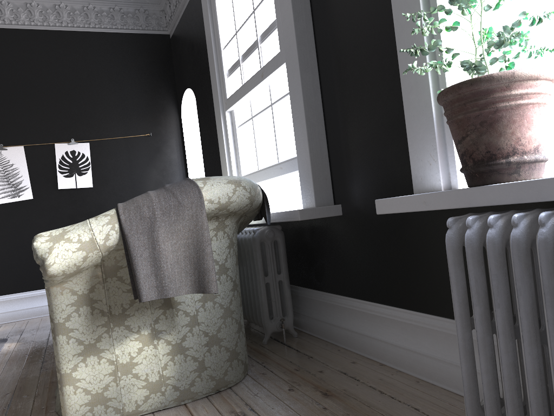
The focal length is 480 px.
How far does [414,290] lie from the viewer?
2.42 meters

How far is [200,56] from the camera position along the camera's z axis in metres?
5.37

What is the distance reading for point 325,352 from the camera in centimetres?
301

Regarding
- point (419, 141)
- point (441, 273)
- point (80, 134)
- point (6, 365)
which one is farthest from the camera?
point (80, 134)

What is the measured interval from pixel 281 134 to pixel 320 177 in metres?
0.72

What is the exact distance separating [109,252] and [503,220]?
63.1 inches

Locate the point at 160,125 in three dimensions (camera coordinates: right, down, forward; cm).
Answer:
(-157, -125, 650)

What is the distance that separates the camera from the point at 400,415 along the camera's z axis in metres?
2.01

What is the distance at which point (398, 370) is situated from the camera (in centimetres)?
254

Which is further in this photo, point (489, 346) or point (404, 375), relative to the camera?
point (404, 375)

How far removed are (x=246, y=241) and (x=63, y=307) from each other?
60.4 inches

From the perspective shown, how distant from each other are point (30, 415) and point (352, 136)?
2.33m

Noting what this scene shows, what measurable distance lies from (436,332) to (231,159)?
2721 mm

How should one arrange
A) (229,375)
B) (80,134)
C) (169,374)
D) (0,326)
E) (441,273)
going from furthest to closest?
(80,134)
(0,326)
(229,375)
(169,374)
(441,273)

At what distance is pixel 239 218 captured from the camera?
2771mm

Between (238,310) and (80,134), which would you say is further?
(80,134)

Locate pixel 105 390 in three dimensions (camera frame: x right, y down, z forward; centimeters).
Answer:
(-81, 82, 227)

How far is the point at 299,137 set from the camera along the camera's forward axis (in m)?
3.07

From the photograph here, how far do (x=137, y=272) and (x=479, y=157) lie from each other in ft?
4.73

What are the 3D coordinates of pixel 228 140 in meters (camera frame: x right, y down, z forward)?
(-0.46, -0.72, 4.49)

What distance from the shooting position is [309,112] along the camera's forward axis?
3.00 m

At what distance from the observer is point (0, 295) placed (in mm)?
5679

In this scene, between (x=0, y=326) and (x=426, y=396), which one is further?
(x=0, y=326)
